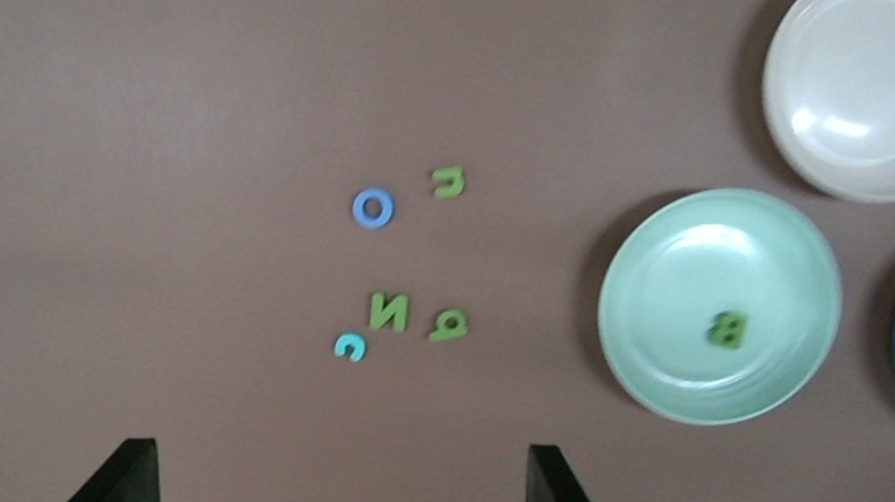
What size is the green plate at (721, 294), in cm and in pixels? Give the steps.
Real size ≈ 20.3 cm
Edges: (632, 395), (807, 220)
Size in the image = √((807 − 632)² + (395 − 220)²) = 247 px
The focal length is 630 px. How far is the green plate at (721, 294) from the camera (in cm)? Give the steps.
Depth = focal length × real size ÷ size in the image = 630 × 20.3 ÷ 247 = 51.8 cm
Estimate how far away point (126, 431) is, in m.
0.555
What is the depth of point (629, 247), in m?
0.518
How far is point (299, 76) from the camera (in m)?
0.521
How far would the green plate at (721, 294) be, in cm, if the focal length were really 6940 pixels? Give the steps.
Depth = focal length × real size ÷ size in the image = 6940 × 20.3 ÷ 247 = 570.4 cm
